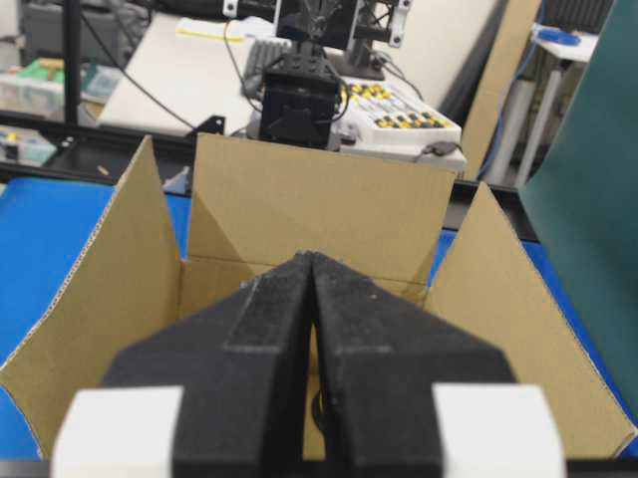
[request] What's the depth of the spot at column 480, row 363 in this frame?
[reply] about 0.090 meters
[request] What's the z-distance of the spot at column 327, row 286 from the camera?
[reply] about 0.124 meters
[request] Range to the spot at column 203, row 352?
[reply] about 0.097 meters
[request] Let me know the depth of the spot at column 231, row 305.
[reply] about 0.119 meters
